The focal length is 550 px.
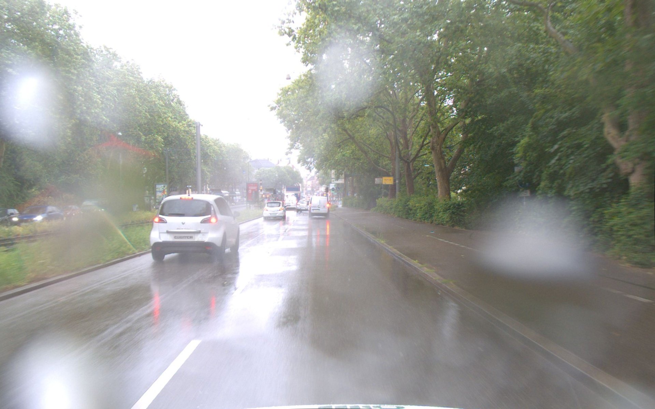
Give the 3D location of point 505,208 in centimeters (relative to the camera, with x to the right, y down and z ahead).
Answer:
(848, 34, 2703)

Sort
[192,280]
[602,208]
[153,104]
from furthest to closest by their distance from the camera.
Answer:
[153,104] → [602,208] → [192,280]

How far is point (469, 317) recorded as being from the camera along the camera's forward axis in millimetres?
7468

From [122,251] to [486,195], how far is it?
24.2m

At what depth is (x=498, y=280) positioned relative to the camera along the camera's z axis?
391 inches

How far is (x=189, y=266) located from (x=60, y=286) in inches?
129

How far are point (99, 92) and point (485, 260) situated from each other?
44746 mm

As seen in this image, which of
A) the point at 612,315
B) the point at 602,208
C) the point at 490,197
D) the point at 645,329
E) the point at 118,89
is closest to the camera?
the point at 645,329

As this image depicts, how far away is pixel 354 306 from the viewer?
8198mm

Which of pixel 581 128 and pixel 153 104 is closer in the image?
pixel 581 128

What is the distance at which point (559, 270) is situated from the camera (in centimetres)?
1084

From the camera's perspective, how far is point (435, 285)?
34.8 feet

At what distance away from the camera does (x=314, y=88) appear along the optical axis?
33358 mm

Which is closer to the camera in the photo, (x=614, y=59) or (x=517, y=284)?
(x=517, y=284)

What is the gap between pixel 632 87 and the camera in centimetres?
1109

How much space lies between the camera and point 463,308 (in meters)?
8.28

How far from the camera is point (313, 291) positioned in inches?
373

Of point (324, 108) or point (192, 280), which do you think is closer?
point (192, 280)

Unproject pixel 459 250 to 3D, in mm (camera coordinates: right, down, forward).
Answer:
(3619, 1346, 15770)

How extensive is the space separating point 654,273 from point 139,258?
10.6 metres

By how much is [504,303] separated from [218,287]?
24.7 feet

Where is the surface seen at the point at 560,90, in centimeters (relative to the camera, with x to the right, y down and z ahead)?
(682, -316, 1649)

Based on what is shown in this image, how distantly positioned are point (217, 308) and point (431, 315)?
6968 millimetres
